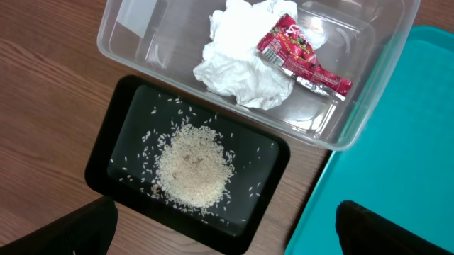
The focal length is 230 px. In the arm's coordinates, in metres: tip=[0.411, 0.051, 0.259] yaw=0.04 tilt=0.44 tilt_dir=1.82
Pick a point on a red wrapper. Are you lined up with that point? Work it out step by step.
Red wrapper: at (284, 46)
Where the gripper would land: (243, 146)
Offset right in the picture ≈ 0.055 m
Offset up in the picture ≈ 0.142 m
Picture right, in the arm's axes = (cos(yaw), sin(yaw)) = (cos(0.04), sin(0.04)) = (0.999, 0.040)
Picture up, in the arm's axes = (-sin(yaw), cos(yaw)) = (-0.040, 0.999)
Move = offset right · picture right + offset up · picture up = 0.055 · (0.999, 0.040) + 0.142 · (-0.040, 0.999) = (0.049, 0.144) m
Goal = tip + move = (0.411, 0.051) + (0.049, 0.144) = (0.460, 0.195) m
Length of the move = √(0.049² + 0.144²) = 0.152 m
Lined up (within 0.02 m)? 0.152 ≥ 0.02, so no
